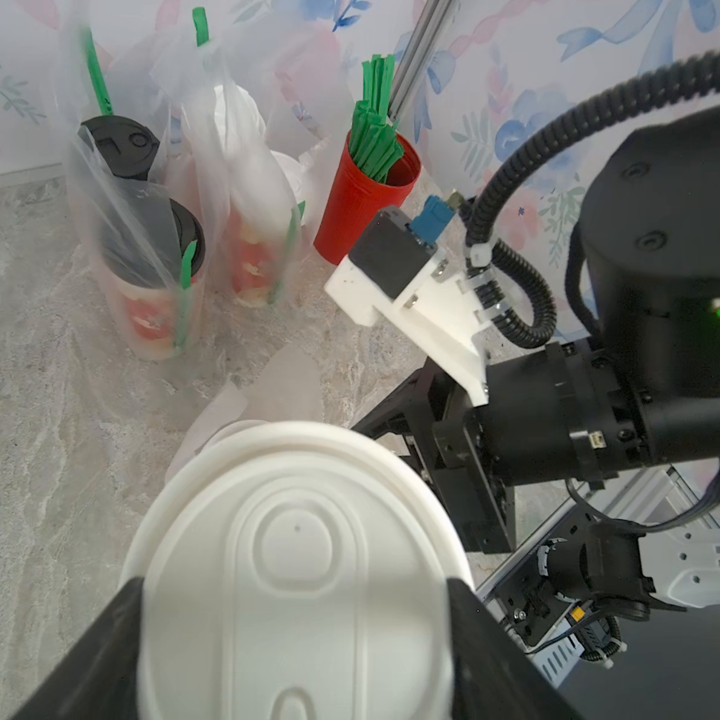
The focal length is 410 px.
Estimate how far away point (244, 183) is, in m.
0.386
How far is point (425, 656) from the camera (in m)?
0.088
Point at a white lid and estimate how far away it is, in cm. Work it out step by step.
Pixel: (296, 549)
Edges: (122, 570), (469, 570)
Apparent span = 469 - 122 = 347 px
Actual span ≈ 7.8 cm
Depth = focal length * actual span / apparent span = 410 * 7.8 / 347 = 9.2 cm
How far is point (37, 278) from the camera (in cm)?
48.9
